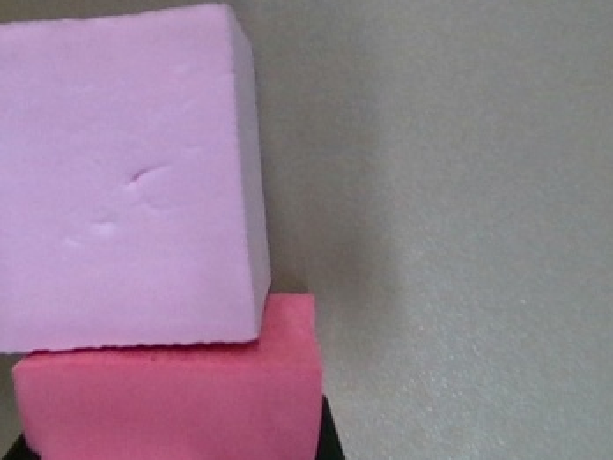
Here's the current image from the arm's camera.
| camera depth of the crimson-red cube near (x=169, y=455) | 12.8 centimeters |
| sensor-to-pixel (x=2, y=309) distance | 12.5 centimeters |
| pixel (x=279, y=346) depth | 13.5 centimeters |
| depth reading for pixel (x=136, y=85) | 12.0 centimeters |
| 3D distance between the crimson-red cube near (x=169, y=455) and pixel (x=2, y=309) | 4.2 centimeters |
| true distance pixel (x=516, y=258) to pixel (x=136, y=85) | 11.4 centimeters |
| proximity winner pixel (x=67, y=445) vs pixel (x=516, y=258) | pixel (x=67, y=445) |
